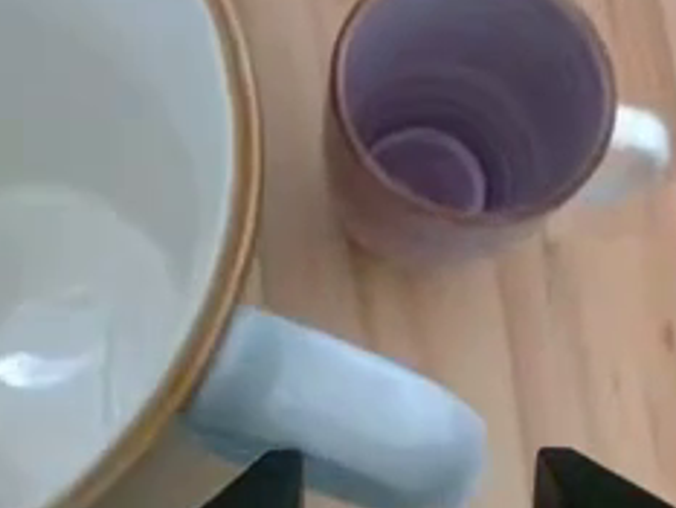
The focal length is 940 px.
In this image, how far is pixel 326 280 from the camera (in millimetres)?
371

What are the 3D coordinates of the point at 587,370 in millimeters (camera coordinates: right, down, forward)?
(98, 46, 371)

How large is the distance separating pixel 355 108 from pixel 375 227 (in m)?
0.040

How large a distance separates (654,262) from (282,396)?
30.7cm

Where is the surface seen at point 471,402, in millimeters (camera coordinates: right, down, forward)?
(51, 57, 363)

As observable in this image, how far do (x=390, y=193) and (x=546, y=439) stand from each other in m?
0.139

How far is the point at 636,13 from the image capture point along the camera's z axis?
1.368 feet

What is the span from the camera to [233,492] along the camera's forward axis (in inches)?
3.70

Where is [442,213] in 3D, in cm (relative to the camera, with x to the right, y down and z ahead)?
(3.0, -1.1, 27.5)

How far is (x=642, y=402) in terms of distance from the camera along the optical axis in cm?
37.0

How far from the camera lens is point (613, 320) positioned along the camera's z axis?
378 millimetres

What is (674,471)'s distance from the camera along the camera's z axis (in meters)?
0.363

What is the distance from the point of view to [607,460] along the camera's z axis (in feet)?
1.187

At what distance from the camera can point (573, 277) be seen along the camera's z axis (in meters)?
0.381

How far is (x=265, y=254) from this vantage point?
372mm
